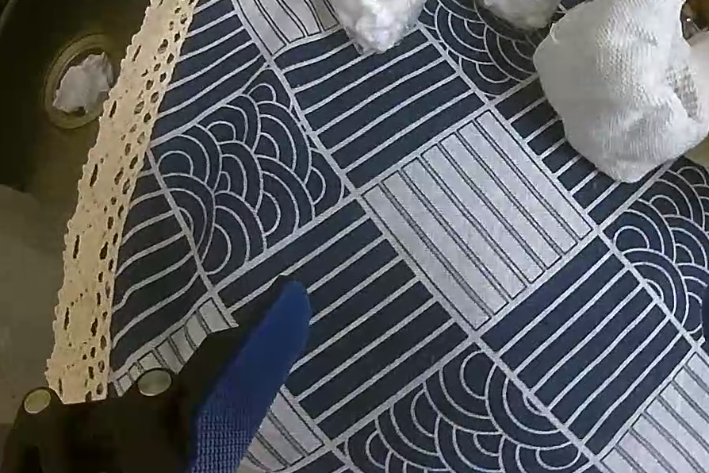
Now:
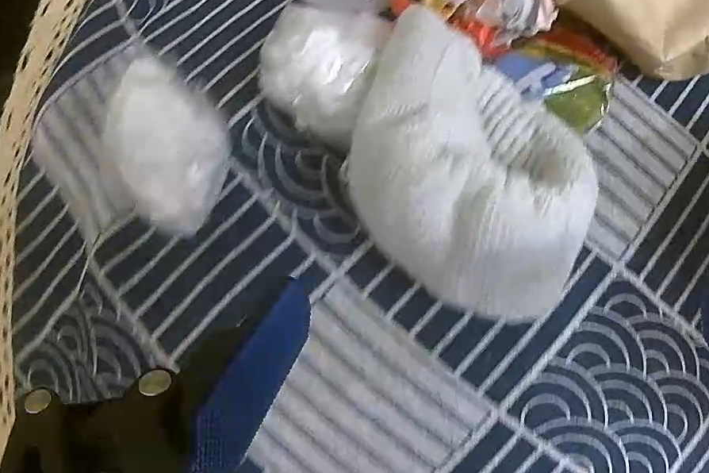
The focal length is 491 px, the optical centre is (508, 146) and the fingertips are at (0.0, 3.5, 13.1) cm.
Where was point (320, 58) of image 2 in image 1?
out of view
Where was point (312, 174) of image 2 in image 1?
[476, 37]
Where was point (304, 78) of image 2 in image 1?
out of view
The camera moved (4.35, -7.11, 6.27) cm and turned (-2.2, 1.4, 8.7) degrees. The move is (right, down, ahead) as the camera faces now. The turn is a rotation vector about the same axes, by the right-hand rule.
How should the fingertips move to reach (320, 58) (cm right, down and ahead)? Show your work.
Same point in image 1: out of view, so can't triangulate
Depth ≈ 14.9 cm
Right of the camera ≈ -6.1 cm
Down from the camera ≈ -2.8 cm
Offset = (right, down, depth) - fingertips = (-6.1, -2.8, 14.9) - (0.0, 3.5, 13.1) = (-6.1, -6.3, 1.8) cm
Would the fingertips close on that exact spot? no
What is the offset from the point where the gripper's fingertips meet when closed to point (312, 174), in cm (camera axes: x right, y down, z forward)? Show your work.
Same point in image 1: (476, 37)
Lens distortion: small
With the camera's turn undone = (476, 37) rotated by (2.2, -1.4, -8.7) degrees = (446, 24)
Shift in y = 24 - 174 = -150 px
Pixels from centre = 24 - 146 = -122 px
Depth = (focal length * move down - pixels from centre * move ahead) / shift = (491 * (-7.11) - (-122) * 6.27) / (-150) = (-3491.01 - (-764.94)) / (-150) = -2726.07 / (-150) = 18.2 cm
Right of the camera ≈ -7.7 cm
Down from the camera ≈ 1.1 cm
Offset = (right, down, depth) - fingertips = (-7.7, 1.1, 18.2) - (0.0, 3.5, 13.1) = (-7.7, -2.4, 5.1) cm
Would the fingertips close on that exact spot? no
